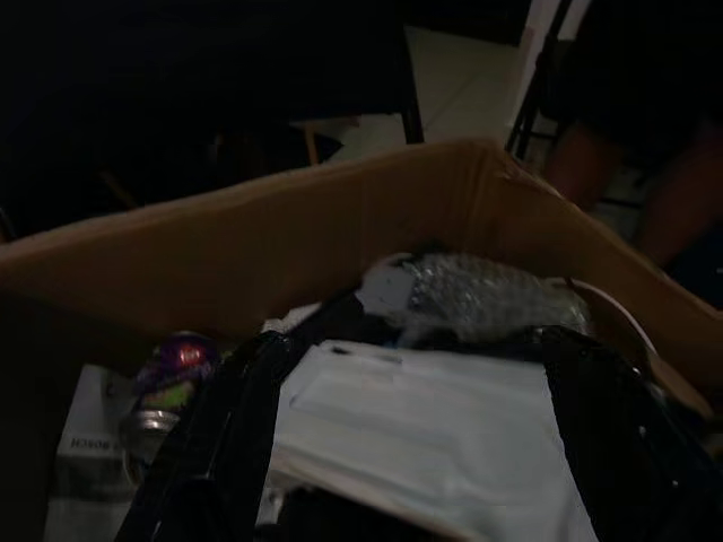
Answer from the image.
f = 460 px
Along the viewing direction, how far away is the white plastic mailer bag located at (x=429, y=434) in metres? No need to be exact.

0.26

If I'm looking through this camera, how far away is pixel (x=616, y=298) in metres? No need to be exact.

0.37

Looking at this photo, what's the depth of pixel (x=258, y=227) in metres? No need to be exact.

0.40

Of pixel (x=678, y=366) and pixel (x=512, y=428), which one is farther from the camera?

pixel (x=678, y=366)

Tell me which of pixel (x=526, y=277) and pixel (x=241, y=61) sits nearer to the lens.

pixel (x=526, y=277)

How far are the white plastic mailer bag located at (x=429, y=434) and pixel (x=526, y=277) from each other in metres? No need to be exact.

0.18

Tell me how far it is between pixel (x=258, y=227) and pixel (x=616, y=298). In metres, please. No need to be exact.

0.30

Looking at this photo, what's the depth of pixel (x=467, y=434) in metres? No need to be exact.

0.26

